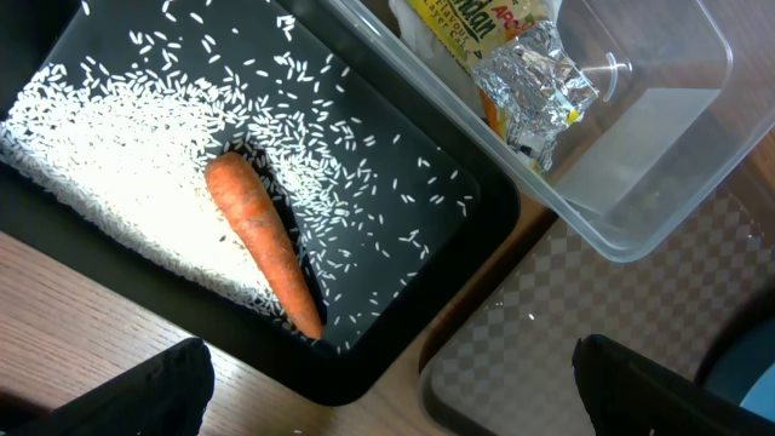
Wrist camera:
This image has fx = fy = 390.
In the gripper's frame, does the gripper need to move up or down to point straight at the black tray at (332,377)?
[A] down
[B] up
A
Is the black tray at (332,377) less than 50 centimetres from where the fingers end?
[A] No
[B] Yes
B
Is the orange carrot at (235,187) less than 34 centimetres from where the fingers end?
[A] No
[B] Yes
B
